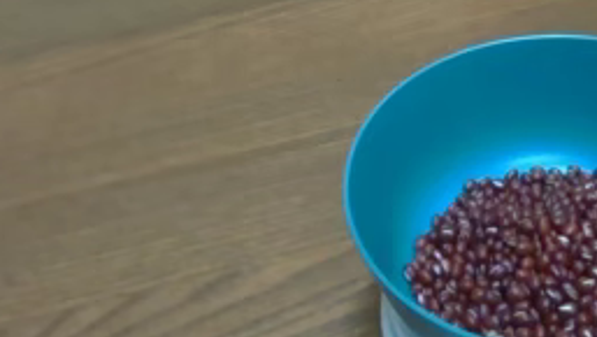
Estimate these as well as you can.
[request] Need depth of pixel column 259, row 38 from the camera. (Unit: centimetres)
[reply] 56.6 centimetres
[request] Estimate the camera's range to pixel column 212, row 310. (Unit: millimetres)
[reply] 394 millimetres
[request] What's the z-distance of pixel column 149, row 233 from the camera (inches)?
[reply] 17.5 inches
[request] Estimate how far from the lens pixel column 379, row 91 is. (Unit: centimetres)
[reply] 49.5 centimetres
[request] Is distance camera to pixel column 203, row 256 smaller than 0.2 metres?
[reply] No
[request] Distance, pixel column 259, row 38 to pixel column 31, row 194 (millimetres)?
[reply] 184 millimetres
